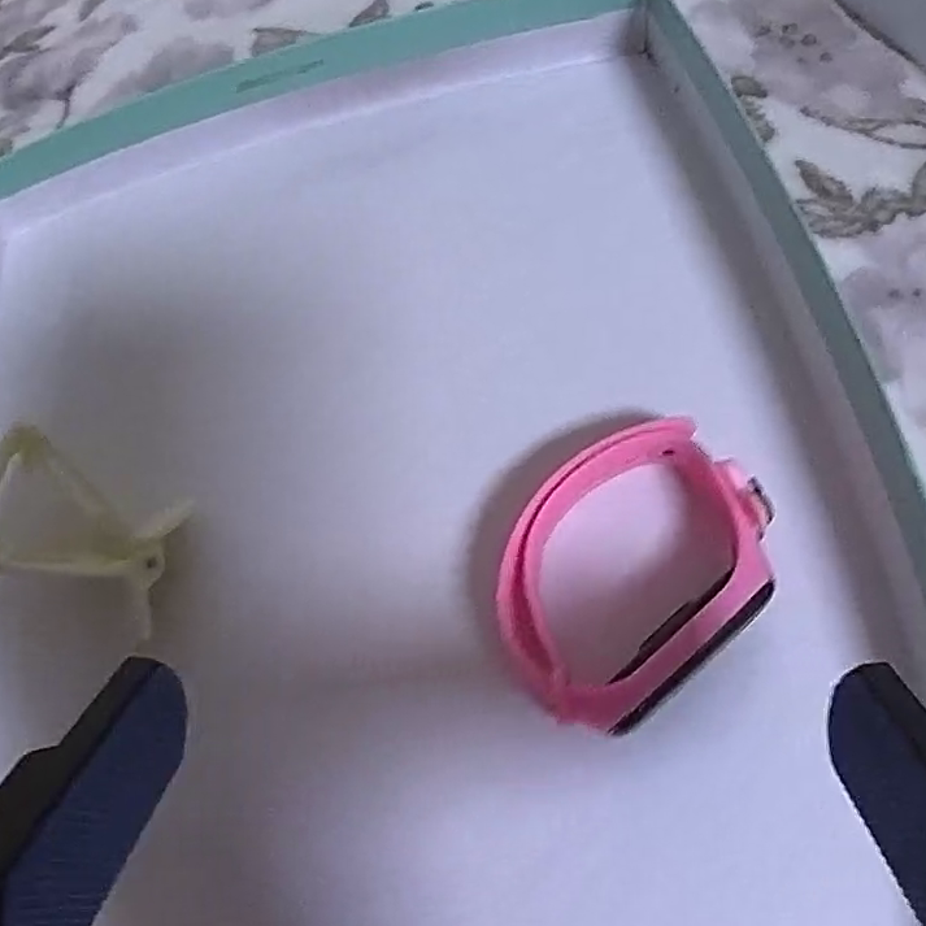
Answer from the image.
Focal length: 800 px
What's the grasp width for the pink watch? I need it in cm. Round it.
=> 6
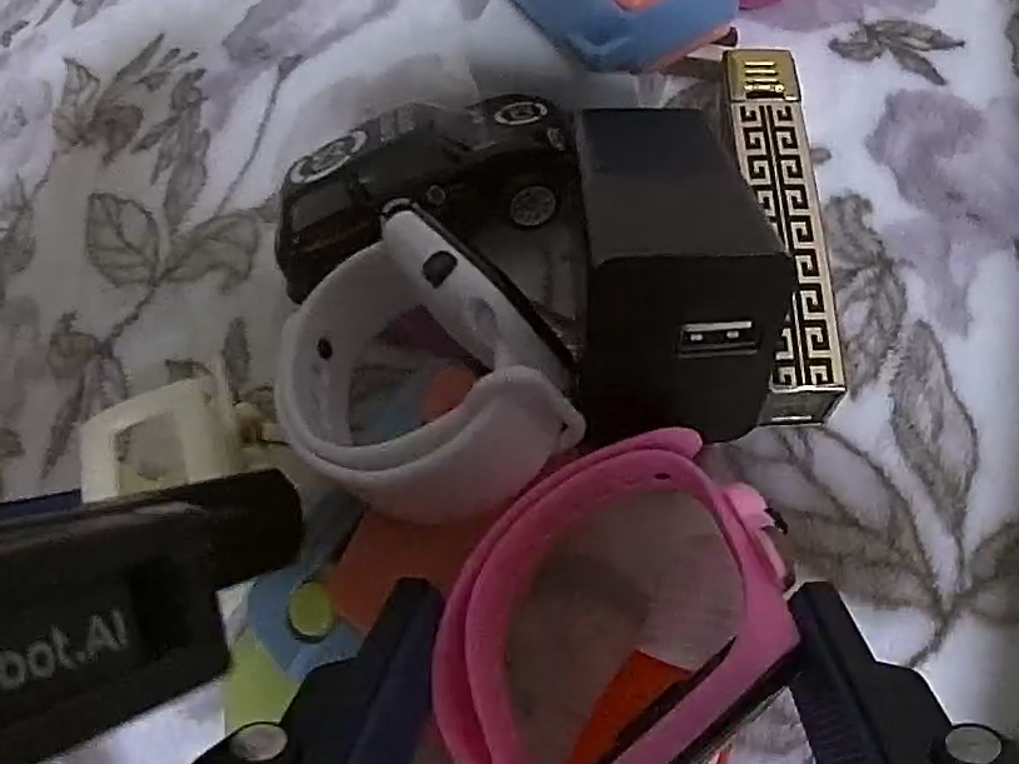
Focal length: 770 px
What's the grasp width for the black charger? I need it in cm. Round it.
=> 3
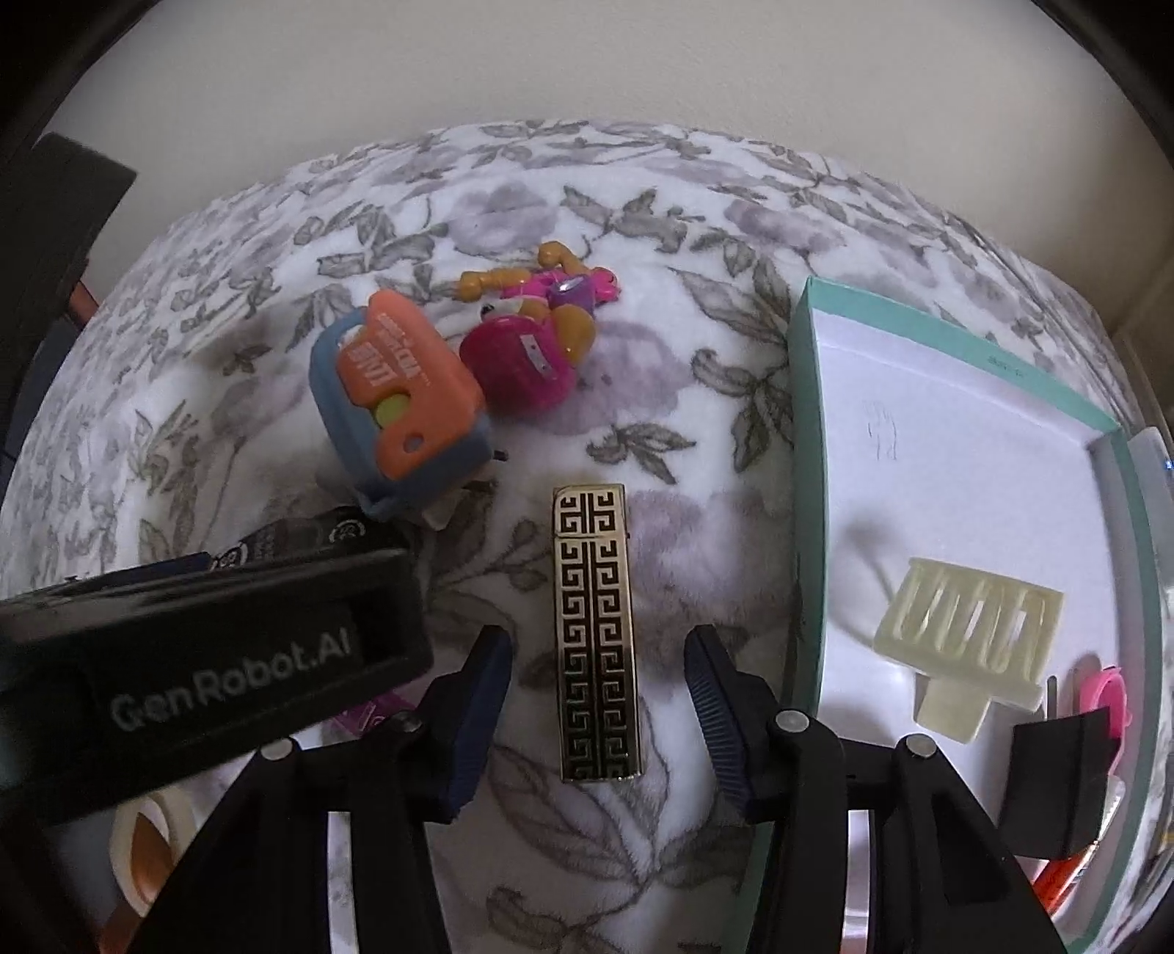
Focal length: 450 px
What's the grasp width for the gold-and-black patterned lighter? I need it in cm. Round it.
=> 2
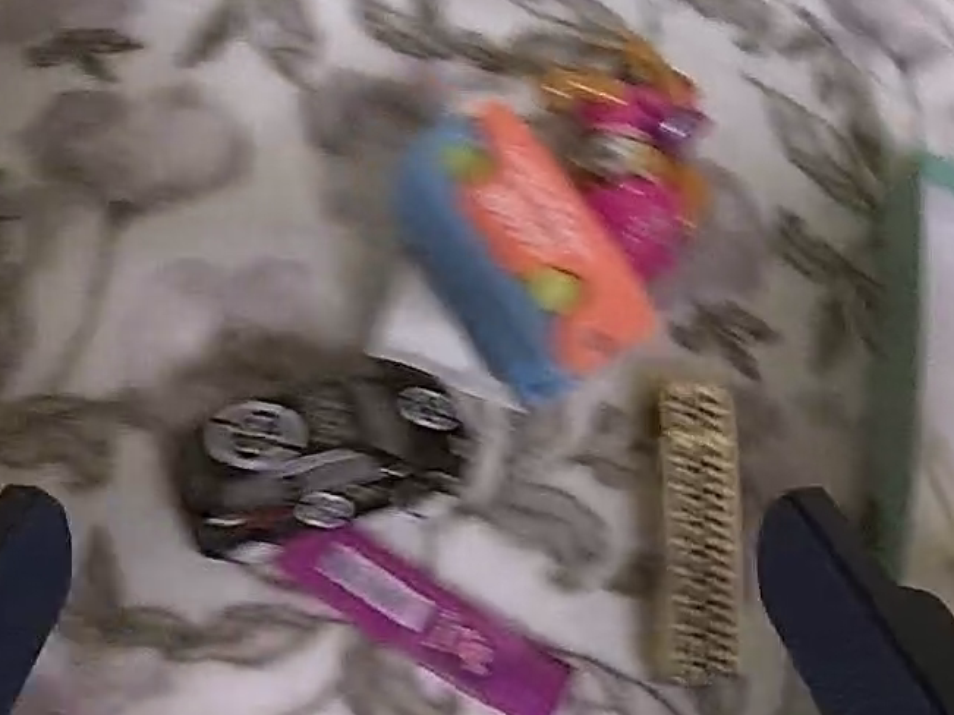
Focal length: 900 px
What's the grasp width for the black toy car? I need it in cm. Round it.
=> 3
